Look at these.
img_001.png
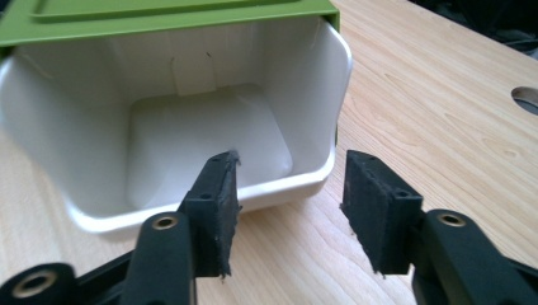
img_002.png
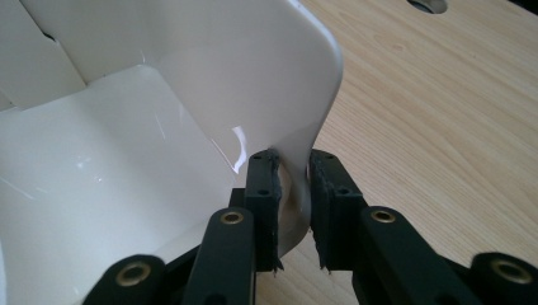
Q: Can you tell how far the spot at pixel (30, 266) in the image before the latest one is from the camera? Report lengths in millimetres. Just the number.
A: 172
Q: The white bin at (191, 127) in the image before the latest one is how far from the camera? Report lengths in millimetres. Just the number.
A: 239
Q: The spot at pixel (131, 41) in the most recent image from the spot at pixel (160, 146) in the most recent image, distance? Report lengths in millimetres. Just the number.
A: 79
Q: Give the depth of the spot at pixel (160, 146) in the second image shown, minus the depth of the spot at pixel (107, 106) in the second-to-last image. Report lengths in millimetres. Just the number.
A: -30
